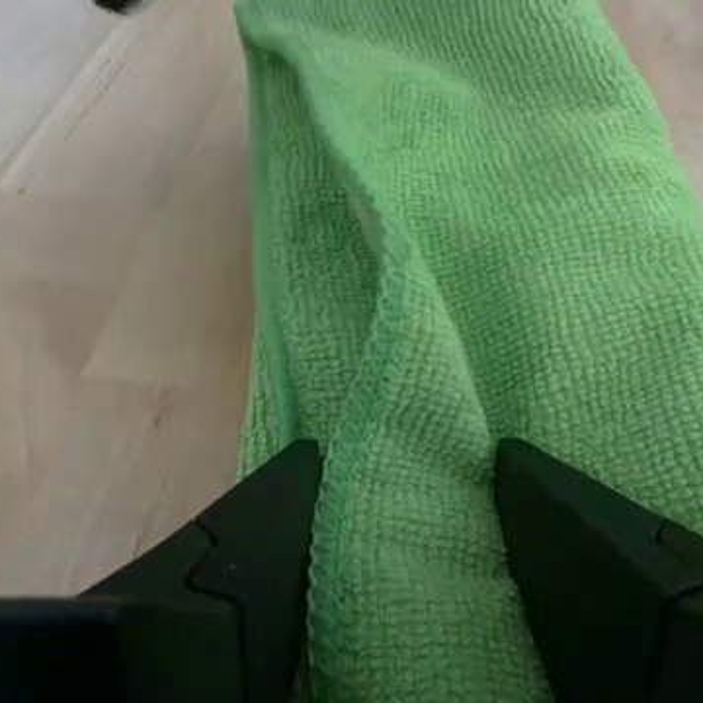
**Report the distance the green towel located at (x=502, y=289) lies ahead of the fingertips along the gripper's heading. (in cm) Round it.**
2cm

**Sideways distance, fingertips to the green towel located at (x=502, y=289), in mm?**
right 17mm

